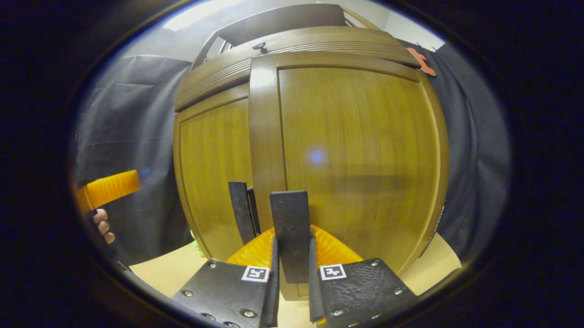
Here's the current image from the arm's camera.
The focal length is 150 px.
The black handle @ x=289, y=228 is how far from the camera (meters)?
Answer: about 0.129 m
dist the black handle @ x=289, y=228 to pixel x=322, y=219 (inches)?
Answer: about 2.5 in
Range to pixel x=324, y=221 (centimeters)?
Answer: about 17.6 cm
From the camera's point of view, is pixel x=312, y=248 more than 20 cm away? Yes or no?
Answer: no
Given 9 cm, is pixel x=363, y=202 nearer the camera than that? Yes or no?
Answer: no
